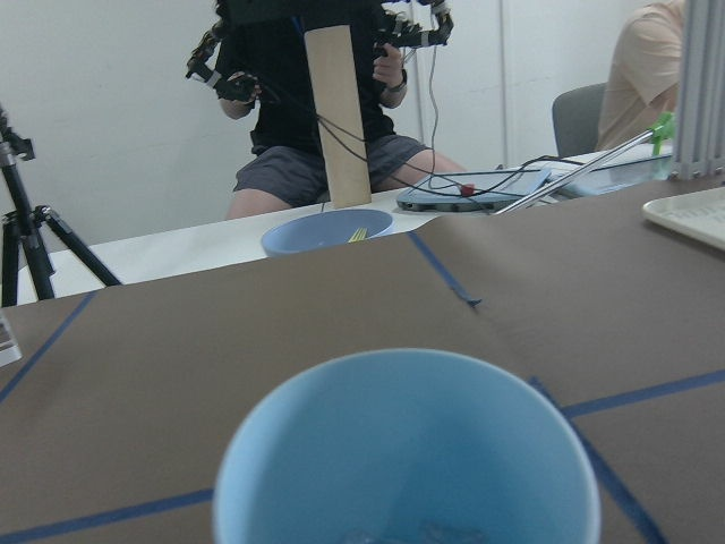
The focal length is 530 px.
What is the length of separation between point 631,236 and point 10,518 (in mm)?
580

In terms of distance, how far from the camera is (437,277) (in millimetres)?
529

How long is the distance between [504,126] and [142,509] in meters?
2.595

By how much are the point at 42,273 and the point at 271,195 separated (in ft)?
2.322

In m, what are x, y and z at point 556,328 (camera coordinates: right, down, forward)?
(0.149, 0.041, 0.406)

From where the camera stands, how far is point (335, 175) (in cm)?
124.3

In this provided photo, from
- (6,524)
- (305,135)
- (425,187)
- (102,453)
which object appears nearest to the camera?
(6,524)

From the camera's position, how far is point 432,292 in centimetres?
49.6

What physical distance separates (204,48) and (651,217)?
1.052 m

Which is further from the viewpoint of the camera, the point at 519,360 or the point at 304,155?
the point at 304,155

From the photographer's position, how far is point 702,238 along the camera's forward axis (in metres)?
0.523

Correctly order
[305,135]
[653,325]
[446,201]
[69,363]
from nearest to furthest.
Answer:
[653,325] → [69,363] → [446,201] → [305,135]

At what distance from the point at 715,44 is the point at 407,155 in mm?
902

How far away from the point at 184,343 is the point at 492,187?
82.0cm

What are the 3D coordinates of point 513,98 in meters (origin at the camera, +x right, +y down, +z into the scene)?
(0.728, -0.857, 2.549)

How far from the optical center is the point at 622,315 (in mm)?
409

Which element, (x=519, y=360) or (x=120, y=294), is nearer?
(x=519, y=360)

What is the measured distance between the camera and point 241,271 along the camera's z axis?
0.623 meters

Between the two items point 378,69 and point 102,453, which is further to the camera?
point 378,69

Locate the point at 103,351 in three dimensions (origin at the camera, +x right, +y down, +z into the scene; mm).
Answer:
(-233, 69, 473)

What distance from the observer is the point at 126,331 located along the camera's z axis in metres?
0.508

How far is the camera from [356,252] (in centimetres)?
63.2

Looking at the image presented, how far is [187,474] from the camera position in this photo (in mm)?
308
